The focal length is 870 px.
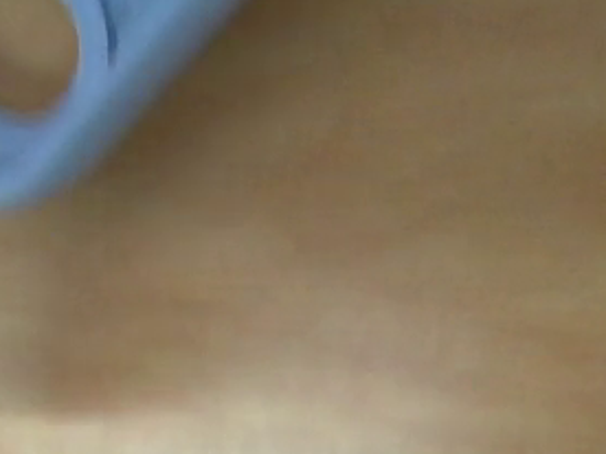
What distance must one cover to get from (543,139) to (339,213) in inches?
0.83

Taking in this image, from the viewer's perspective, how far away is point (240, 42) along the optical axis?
9.1cm

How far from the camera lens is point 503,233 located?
0.295 feet

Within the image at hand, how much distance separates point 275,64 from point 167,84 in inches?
0.46

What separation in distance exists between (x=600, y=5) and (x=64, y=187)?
0.191ft

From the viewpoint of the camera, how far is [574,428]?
93 millimetres

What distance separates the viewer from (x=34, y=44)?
0.308ft

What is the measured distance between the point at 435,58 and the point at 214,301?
35mm

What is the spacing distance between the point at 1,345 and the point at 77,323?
12mm

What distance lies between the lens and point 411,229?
9.2cm

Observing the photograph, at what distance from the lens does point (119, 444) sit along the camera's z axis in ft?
0.347

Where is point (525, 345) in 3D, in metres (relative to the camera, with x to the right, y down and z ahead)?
(0.023, 0.012, 0.092)

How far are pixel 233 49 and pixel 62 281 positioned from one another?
0.035 meters

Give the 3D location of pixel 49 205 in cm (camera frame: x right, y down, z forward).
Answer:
(-3.0, -0.3, 10.0)

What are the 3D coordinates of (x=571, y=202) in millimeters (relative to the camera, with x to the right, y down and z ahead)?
(26, -2, 88)

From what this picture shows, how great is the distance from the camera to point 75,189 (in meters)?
0.099

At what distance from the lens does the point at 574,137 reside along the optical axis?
0.087m

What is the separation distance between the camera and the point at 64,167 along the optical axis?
3.55 inches
